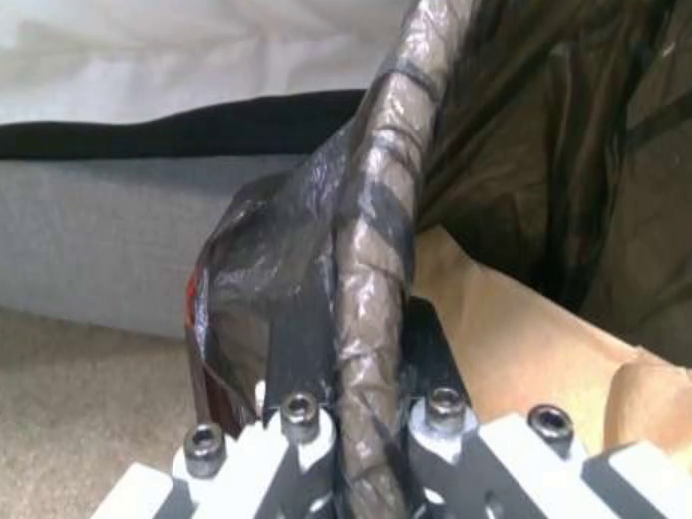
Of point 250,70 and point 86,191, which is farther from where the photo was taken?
point 86,191

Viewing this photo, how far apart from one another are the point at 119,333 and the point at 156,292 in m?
0.095

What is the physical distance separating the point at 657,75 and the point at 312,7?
147 mm

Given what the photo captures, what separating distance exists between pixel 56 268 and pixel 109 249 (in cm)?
5.8

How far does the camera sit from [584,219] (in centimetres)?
24.9

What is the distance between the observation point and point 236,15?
0.209 m

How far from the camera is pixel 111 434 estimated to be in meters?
0.411

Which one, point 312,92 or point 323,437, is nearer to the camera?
point 323,437

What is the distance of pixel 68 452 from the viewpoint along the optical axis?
396 mm

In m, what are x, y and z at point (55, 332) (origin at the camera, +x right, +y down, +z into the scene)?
(-0.273, 0.051, 0.429)

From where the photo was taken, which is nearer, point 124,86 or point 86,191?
point 124,86

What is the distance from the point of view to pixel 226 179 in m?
0.310

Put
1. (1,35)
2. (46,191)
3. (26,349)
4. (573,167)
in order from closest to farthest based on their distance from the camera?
(1,35)
(573,167)
(46,191)
(26,349)

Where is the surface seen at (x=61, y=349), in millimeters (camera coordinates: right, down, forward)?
(-266, 63, 427)

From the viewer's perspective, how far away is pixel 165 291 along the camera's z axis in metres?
0.382

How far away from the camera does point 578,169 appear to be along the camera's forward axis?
0.237 m

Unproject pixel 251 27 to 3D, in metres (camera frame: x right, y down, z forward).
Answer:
(-0.043, -0.078, 0.216)

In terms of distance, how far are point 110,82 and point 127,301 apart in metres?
0.206

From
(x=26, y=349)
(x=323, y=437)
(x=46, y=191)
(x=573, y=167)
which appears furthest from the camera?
(x=26, y=349)

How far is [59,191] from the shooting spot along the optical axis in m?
0.307

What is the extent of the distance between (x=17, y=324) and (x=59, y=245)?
127 millimetres

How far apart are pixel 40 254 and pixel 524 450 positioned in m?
0.382

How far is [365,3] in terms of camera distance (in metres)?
0.214
